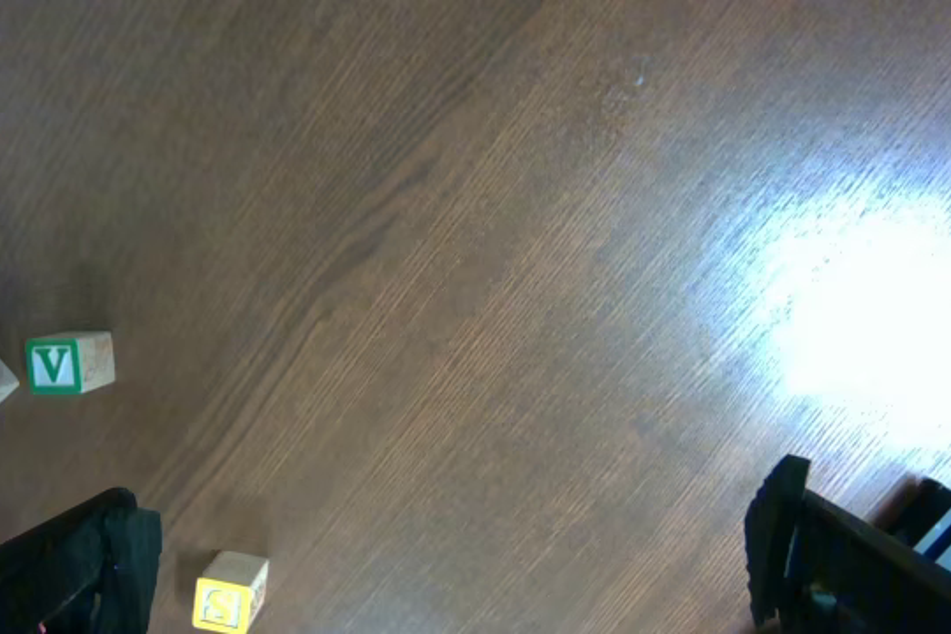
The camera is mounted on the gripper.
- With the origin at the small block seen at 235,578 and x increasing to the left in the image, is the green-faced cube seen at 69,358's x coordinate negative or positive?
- Positive
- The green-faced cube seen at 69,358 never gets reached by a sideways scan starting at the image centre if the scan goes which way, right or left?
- Right
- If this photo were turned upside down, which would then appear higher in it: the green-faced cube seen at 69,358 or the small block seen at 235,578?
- The small block
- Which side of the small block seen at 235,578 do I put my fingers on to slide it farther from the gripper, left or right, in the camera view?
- Right
